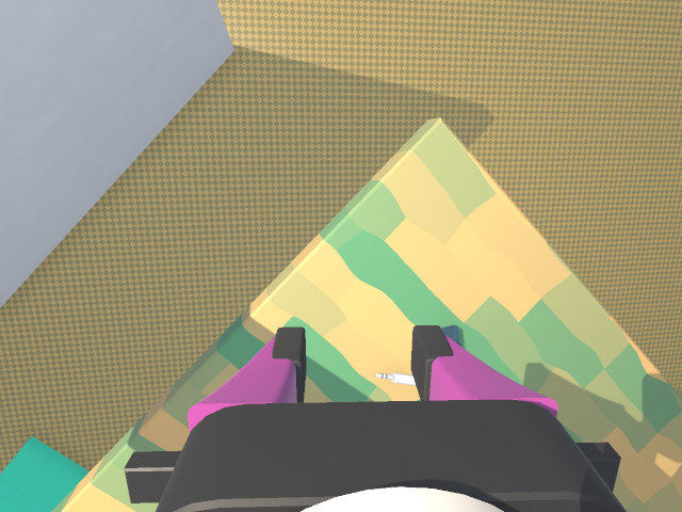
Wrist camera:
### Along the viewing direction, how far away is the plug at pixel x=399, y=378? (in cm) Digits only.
34.0

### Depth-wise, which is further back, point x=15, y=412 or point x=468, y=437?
point x=15, y=412

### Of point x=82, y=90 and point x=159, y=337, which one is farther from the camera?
point x=159, y=337

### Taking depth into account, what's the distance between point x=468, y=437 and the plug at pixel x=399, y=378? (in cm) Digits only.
26.6

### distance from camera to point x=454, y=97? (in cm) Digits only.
117.7

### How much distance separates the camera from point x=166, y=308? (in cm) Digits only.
119.3

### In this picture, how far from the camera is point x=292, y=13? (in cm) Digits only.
107.0

